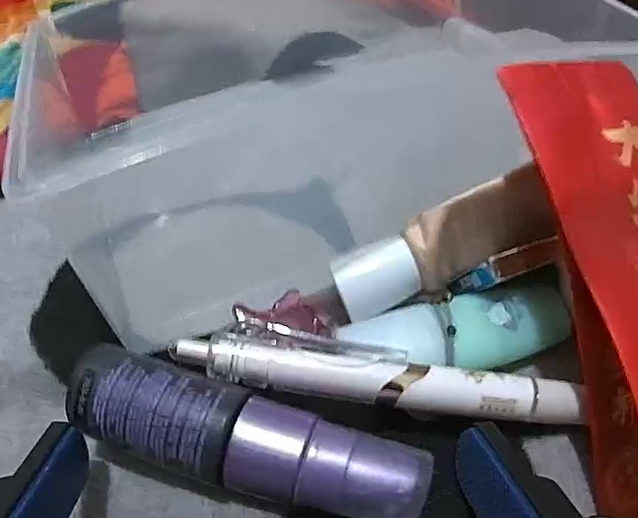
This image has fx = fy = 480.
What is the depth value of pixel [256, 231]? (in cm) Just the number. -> 13.3
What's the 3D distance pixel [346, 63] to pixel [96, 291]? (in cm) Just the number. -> 22.0
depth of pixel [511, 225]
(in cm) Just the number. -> 14.1
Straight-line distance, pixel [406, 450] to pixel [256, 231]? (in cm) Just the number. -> 7.0
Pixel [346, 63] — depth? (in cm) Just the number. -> 28.1
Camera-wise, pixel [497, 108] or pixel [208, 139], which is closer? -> pixel [208, 139]
